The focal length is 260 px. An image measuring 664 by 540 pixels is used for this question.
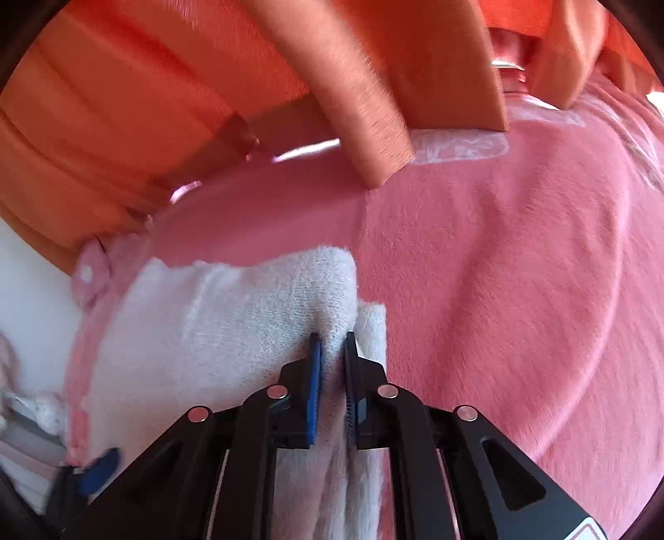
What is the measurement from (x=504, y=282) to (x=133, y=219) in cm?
64.6

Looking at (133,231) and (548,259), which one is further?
(133,231)

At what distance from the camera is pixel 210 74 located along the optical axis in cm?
19.8

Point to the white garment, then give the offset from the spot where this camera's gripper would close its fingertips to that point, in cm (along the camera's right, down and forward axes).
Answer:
(215, 315), offset (-8.4, -1.1, 3.3)

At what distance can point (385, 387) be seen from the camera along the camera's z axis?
84 millimetres

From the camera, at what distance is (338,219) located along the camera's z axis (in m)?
0.209

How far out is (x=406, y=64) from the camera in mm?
165

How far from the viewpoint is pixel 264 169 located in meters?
0.315

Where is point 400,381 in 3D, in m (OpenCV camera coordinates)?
(0.035, 0.056, 0.127)

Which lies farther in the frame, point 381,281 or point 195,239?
point 195,239

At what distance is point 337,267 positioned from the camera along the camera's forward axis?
13.3 centimetres

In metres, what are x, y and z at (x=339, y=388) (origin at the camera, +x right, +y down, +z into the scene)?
(0.002, 0.050, 0.111)

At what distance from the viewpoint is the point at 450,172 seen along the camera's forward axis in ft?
0.593

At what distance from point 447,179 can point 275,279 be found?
14.9 cm

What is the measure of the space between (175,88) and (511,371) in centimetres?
42.7

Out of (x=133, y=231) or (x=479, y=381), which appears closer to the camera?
(x=479, y=381)

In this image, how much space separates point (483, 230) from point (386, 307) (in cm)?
8.2

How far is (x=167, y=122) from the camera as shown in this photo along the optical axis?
0.826 feet

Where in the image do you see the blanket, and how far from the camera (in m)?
[519,270], 0.122 m
